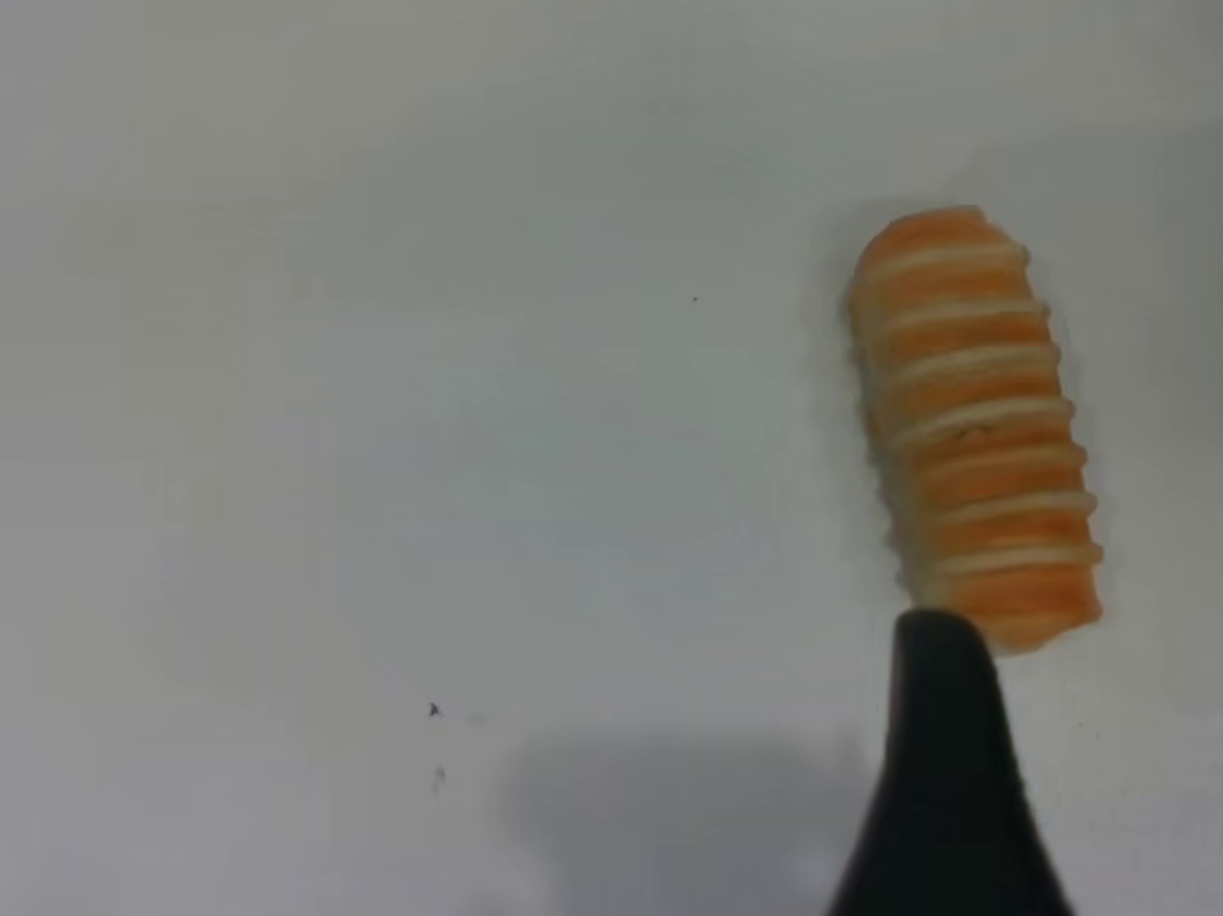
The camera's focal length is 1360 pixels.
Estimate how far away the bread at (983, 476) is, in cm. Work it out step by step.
Physical size: about 14.6 cm
Edges: (918, 215), (1027, 651)
Size in pixels = sqrt((1027 - 918)^2 + (651 - 215)^2) = 449 px
Depth = focal length * physical size / size in pixels = 1360 * 14.6 / 449 = 44.2 cm
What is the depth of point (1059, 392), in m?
0.44
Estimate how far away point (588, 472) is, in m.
0.47
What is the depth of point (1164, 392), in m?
0.47
